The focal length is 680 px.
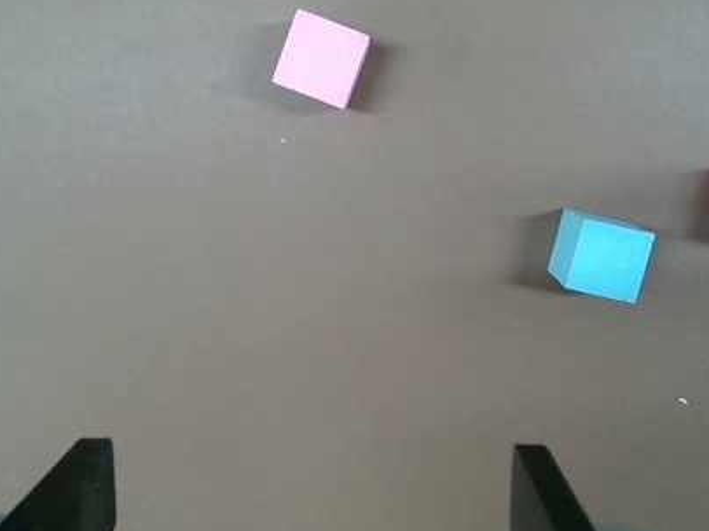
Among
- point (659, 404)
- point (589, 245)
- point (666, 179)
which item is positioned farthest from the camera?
point (659, 404)

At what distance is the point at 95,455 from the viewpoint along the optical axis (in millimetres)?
144

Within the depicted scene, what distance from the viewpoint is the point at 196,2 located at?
0.569m

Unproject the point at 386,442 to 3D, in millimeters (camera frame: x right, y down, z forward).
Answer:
(31, 167, 651)

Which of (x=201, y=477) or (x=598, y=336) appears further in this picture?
(x=201, y=477)

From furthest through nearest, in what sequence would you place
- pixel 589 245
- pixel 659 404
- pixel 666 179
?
1. pixel 659 404
2. pixel 666 179
3. pixel 589 245

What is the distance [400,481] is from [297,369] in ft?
0.484

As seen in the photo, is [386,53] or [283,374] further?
[283,374]

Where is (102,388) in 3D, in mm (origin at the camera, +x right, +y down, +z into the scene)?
(-239, 116, 649)

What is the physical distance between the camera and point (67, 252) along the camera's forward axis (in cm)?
62.1

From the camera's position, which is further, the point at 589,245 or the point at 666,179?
the point at 666,179

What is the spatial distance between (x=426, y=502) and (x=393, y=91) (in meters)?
0.388

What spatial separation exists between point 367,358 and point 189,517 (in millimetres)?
239

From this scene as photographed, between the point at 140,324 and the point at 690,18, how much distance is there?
557mm

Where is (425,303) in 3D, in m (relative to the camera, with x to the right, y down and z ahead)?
(0.064, 0.034, 0.620)

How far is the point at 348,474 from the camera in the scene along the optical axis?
2.164 ft

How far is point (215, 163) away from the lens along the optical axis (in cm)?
59.9

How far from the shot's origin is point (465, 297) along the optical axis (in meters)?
0.618

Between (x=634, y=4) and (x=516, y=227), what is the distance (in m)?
0.214

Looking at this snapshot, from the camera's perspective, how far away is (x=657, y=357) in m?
0.624

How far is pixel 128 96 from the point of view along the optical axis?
1.932 feet

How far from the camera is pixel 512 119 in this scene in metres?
0.582

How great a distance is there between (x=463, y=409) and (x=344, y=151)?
10.40 inches
